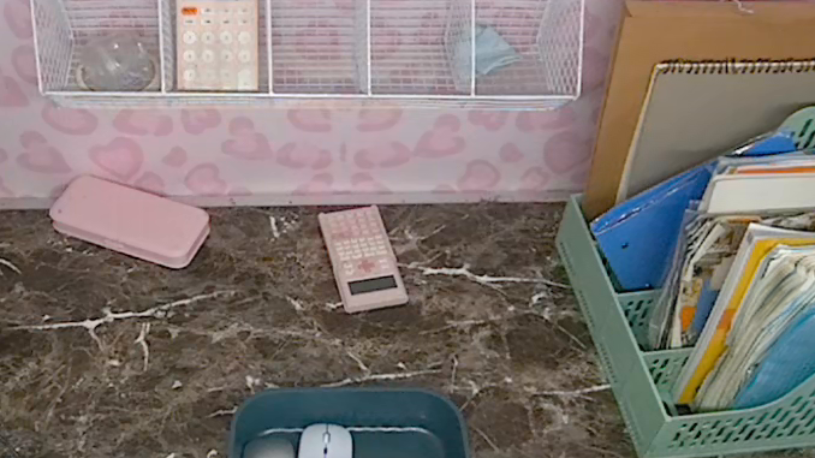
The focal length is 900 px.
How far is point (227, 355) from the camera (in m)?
1.076
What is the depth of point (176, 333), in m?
1.094
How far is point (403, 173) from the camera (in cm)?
123.9
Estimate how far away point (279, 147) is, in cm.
120.9
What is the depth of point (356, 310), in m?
1.110
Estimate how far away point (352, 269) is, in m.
1.132
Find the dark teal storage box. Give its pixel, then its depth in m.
(391, 428), 1.006 m
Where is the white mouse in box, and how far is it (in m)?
(323, 452), 0.959 m
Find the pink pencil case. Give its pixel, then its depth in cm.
(130, 221), 120.2 cm
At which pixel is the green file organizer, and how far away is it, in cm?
(628, 332), 98.3 cm
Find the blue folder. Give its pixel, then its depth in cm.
(637, 243), 102.2 cm
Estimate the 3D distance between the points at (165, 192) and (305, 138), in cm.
21.3
